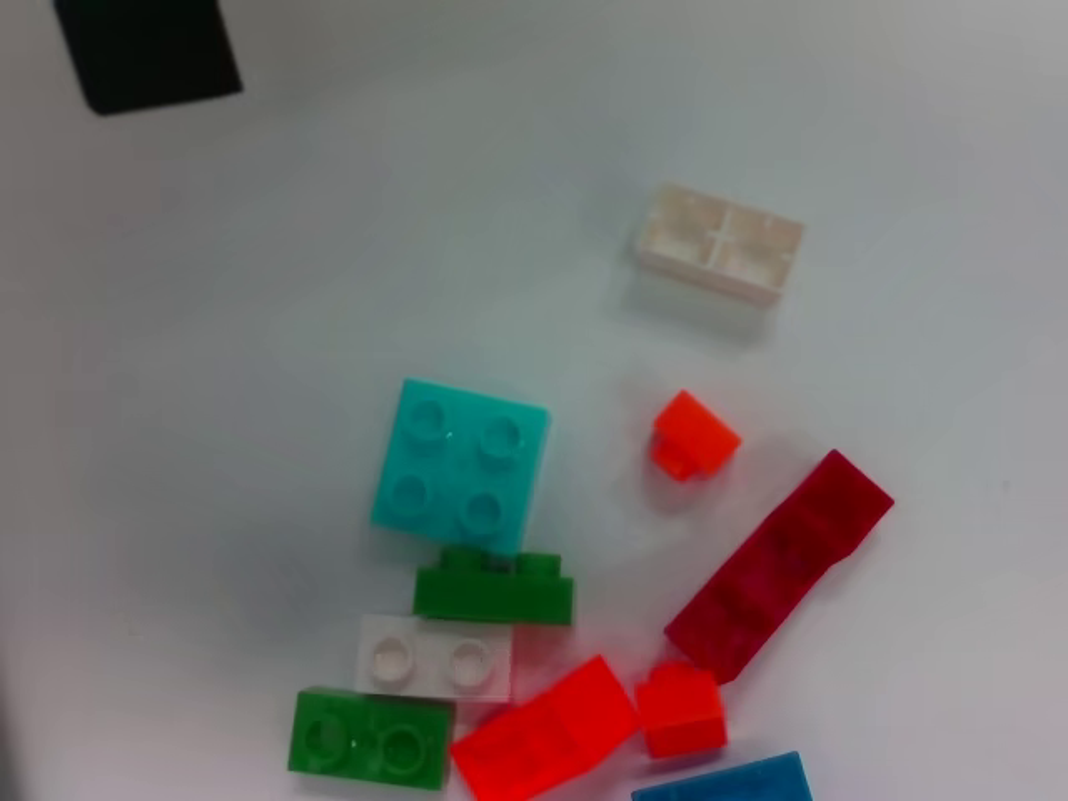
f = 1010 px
[request] which one is shorter in length in real life, the teal block at column 464, row 449 or the small red block at column 680, row 708?
Options: the teal block | the small red block
[reply] the small red block
[request] Would the white block at column 418, row 658 be too wide for fingers opened to 3 cm?
Options: No | Yes
[reply] No
[request] Taking the small red block at column 680, row 708 as the fixed target, in which direction, right or left, must the green block at column 351, row 735 travel within the frame?
Options: left | right
[reply] right
[request] Moving the teal block at column 464, row 449 toward the small red block at column 680, row 708: is that a move to the left or to the right in this view?
Options: right | left
[reply] right
[request] If the small red block at column 680, row 708 were picked up and set down at the white block at column 418, row 658, which way would it have moved across the image: left or right?
Options: left | right
[reply] left
[request] is the white block at column 418, row 658 down or up from the teal block at column 464, row 449 in the frame
Options: up | down
[reply] down
[request] In the image, should the small red block at column 680, row 708 move up or down to reach the teal block at column 464, row 449?
Options: up | down
[reply] up
